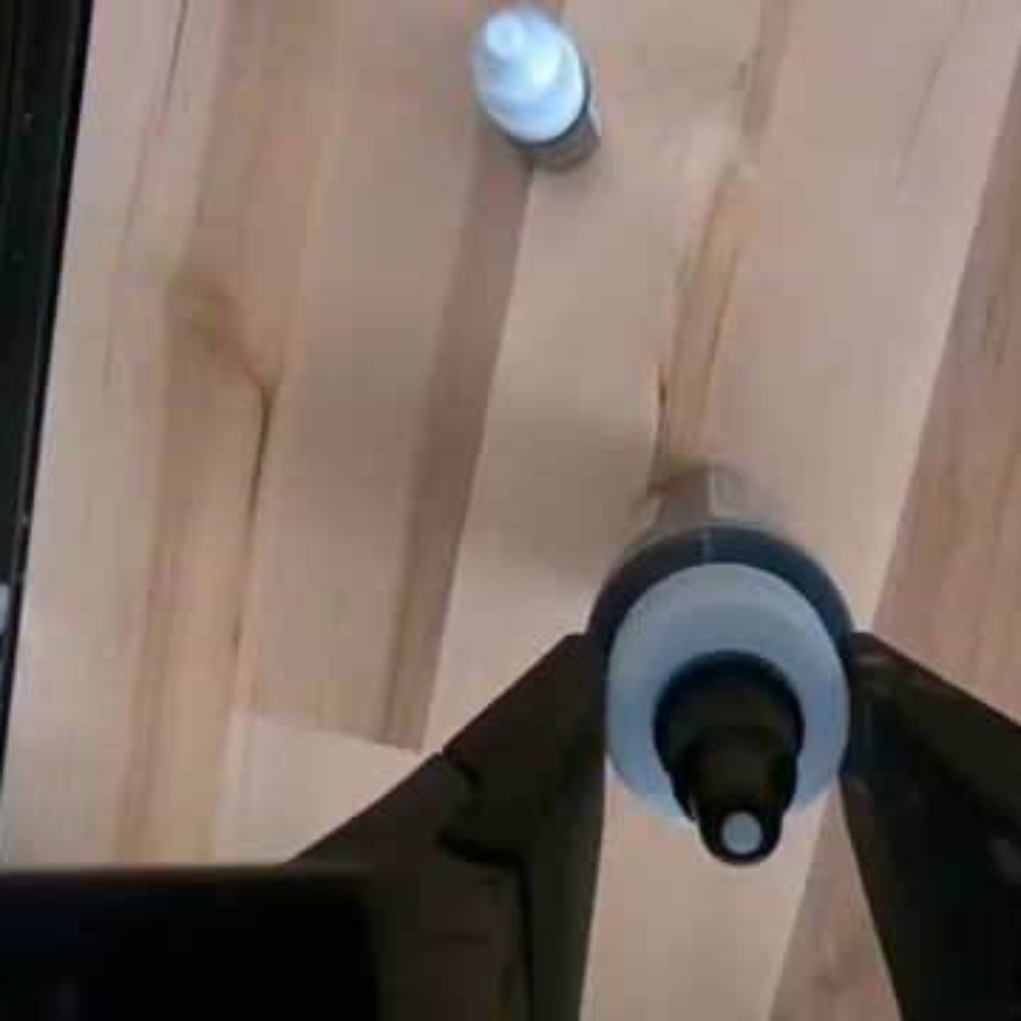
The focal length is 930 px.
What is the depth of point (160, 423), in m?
0.203
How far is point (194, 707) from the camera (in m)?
0.211
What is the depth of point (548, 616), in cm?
20.1
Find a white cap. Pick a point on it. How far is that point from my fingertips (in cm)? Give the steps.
Where the fingertips would meet: pixel (725, 672), depth ≈ 10.9 cm
White cap: pixel (526, 58), depth ≈ 14.8 cm
Forward = object depth - fingertip depth = 14.8 - 10.9 = 3.9 cm
Right of the fingertips ≈ -2.8 cm
Down from the fingertips ≈ -9.2 cm
Distance = √(forward² + right² + down²) = √(3.9² + (-2.8)² + (-9.2)²) = 10.4 cm
